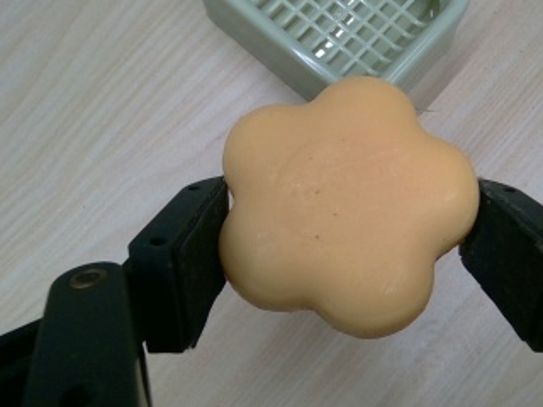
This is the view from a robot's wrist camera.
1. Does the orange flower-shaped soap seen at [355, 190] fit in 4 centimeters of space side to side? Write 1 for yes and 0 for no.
0
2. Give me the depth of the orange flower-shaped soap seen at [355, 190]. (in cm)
Around 8.0 centimeters
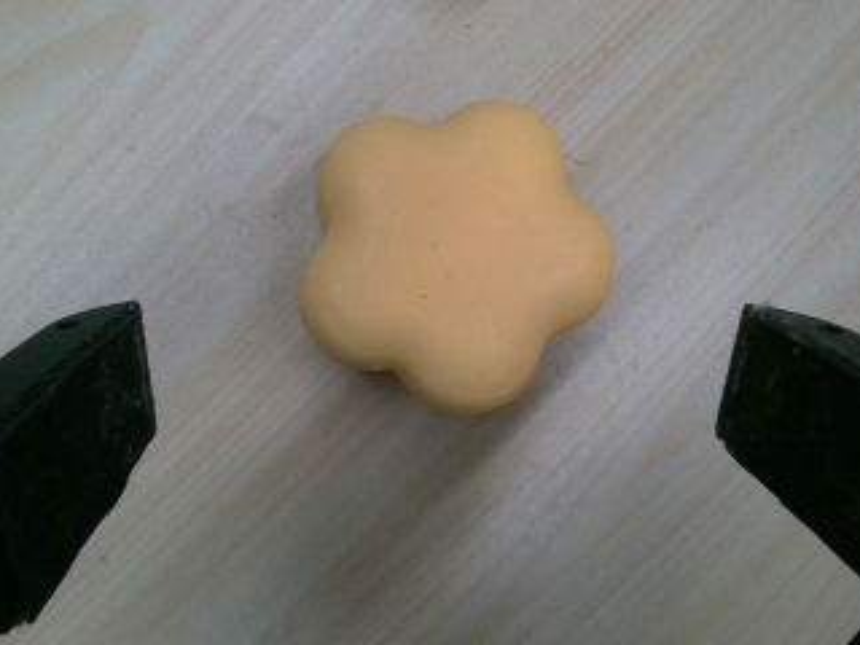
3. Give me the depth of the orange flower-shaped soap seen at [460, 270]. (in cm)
Around 11.1 centimeters
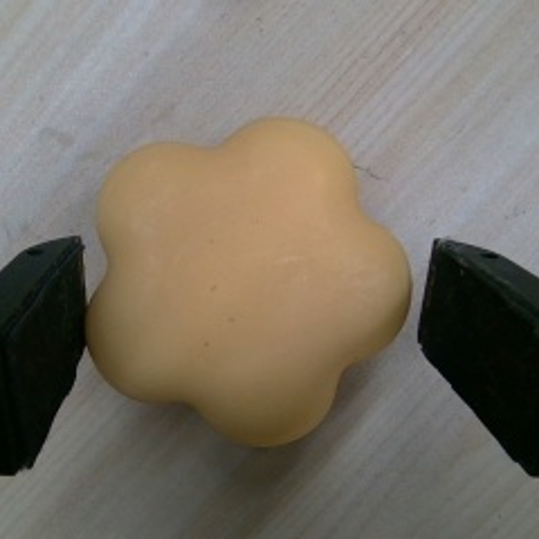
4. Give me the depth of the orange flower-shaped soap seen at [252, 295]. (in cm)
Around 7.9 centimeters
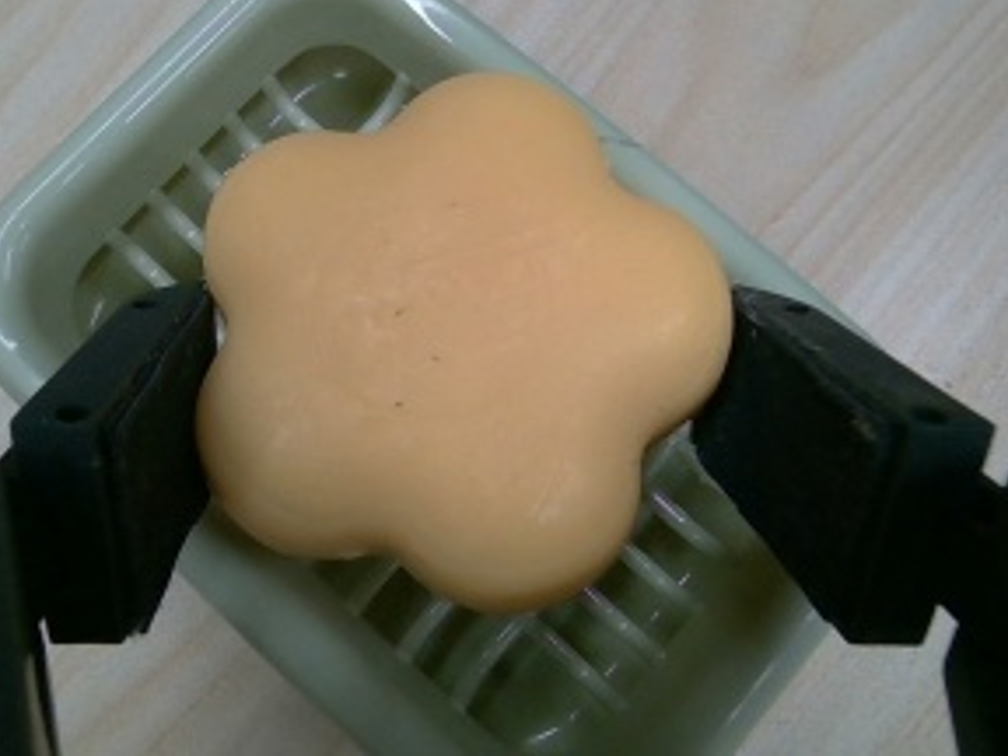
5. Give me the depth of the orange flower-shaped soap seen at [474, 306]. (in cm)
Around 7.7 centimeters
